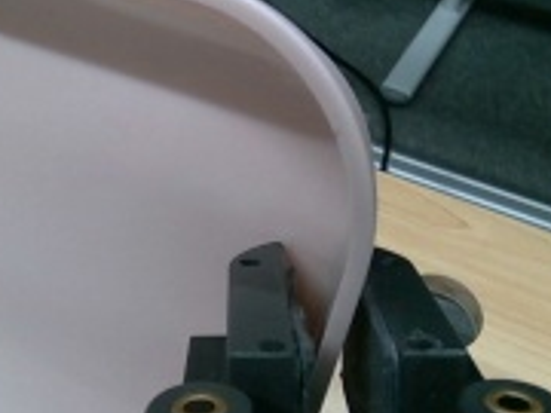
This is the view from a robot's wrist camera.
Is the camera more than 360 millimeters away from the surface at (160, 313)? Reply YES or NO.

NO

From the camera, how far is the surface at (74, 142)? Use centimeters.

16.3 centimeters

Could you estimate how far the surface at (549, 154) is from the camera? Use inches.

53.7 inches

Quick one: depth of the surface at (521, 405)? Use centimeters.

6.9 centimeters

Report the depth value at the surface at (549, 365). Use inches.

13.5 inches

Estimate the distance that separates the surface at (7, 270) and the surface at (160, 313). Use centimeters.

4.7 centimeters

